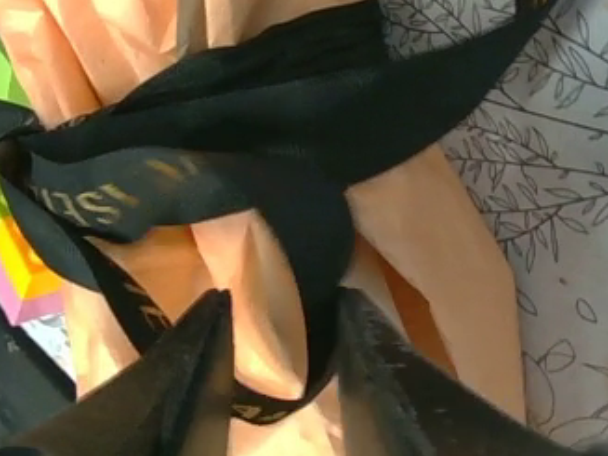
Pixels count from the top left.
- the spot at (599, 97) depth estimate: 17 centimetres
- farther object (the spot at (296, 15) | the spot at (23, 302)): the spot at (23, 302)
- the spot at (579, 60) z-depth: 17 centimetres
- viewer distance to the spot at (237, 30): 16 centimetres
